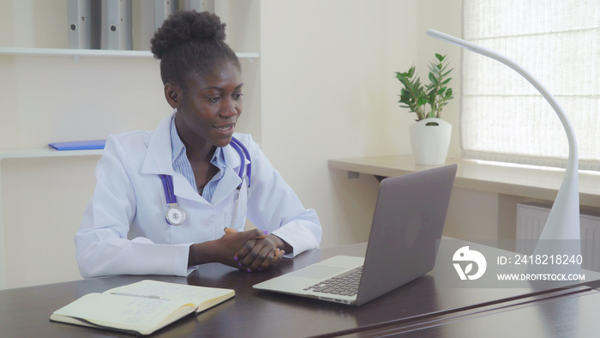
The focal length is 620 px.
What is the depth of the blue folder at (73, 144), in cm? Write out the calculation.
Opposite edges: (48, 145), (105, 144)
True span ≈ 22.2 cm
Span in pixels = sqrt((105 - 48)^2 + (145 - 144)^2) = 57 px
Distance = focal length * true span / span in pixels = 620 * 22.2 / 57 = 241.5 cm
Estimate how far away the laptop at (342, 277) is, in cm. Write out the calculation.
Opposite edges: (296, 296), (456, 165)
True span ≈ 36.3 cm
Span in pixels = sqrt((456 - 296)^2 + (296 - 165)^2) = 207 px
Distance = focal length * true span / span in pixels = 620 * 36.3 / 207 = 108.7 cm
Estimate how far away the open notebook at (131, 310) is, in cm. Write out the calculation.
Opposite edges: (50, 319), (234, 291)
True span ≈ 30.0 cm
Span in pixels = sqrt((234 - 50)^2 + (319 - 291)^2) = 186 px
Distance = focal length * true span / span in pixels = 620 * 30.0 / 186 = 100.0 cm
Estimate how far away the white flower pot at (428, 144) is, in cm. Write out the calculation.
Opposite edges: (430, 118), (430, 165)
True span ≈ 21.2 cm
Span in pixels = 165 - 118 = 47 px
Distance = focal length * true span / span in pixels = 620 * 21.2 / 47 = 279.7 cm
